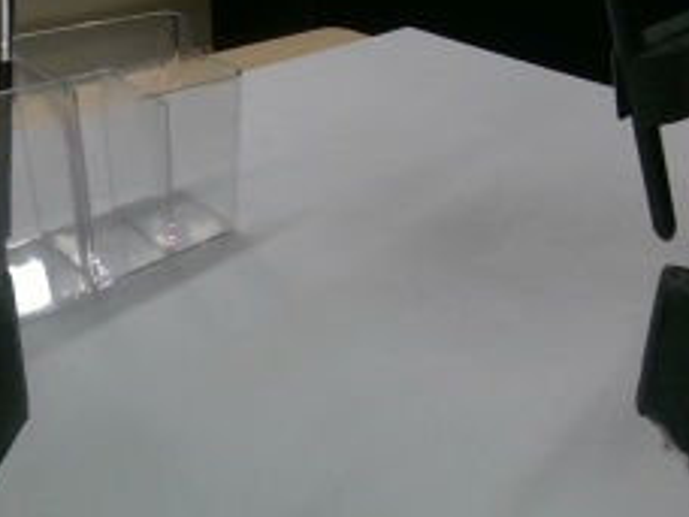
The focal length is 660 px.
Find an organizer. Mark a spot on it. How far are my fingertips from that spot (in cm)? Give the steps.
Where the fingertips would meet: pixel (322, 294), depth ≈ 11.4 cm
Organizer: pixel (125, 104), depth ≈ 26.1 cm
Forward = object depth - fingertip depth = 26.1 - 11.4 = 14.7 cm
Right of the fingertips ≈ -6.6 cm
Down from the fingertips ≈ -6.6 cm
Distance = √(forward² + right² + down²) = √(14.7² + (-6.6)² + (-6.6)²) = 17.4 cm
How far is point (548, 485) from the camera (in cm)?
22.1
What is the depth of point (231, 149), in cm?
31.3
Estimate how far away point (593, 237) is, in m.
0.356
